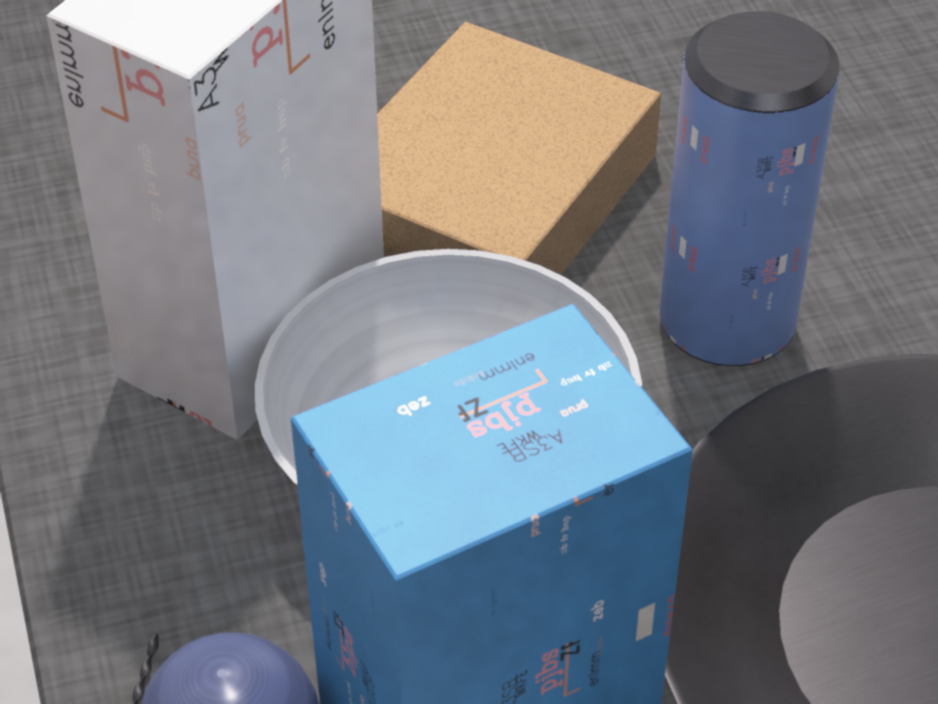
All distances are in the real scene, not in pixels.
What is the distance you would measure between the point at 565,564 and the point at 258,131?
20.4 centimetres

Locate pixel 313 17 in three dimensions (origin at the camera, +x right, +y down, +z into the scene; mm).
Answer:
(-52, -111, 662)

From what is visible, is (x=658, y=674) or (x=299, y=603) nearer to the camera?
(x=658, y=674)

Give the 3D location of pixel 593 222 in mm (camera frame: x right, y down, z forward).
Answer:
(50, -52, 809)

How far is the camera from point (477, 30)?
849 millimetres

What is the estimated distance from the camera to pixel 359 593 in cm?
54.0

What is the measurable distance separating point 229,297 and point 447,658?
19.8 cm

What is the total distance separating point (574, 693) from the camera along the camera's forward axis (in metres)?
0.59

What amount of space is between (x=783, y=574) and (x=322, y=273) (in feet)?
0.66

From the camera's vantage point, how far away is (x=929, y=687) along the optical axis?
0.66 metres

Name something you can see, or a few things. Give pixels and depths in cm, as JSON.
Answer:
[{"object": "box", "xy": [218, 177], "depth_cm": 65.2}]

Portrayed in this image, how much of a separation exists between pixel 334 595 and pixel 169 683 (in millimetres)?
73

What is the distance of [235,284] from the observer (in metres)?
0.69

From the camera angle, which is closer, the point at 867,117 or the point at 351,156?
the point at 351,156

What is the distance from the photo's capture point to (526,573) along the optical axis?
530 millimetres

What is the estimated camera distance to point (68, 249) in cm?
80.9

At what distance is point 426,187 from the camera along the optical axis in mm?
782
